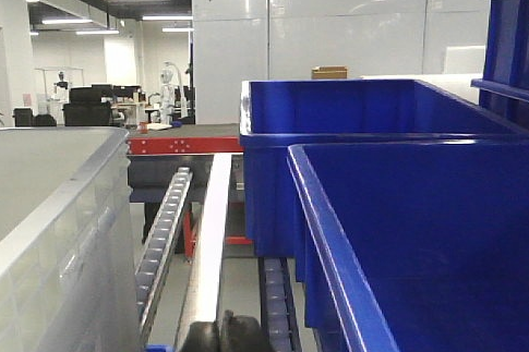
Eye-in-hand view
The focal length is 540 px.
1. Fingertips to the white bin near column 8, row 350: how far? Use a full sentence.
The gap between the jaw tips and the white bin near column 8, row 350 is about 14.7 cm.
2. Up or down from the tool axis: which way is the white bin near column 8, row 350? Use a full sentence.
To aim directly at the white bin near column 8, row 350, the end effector must shift, in its own frame, down.
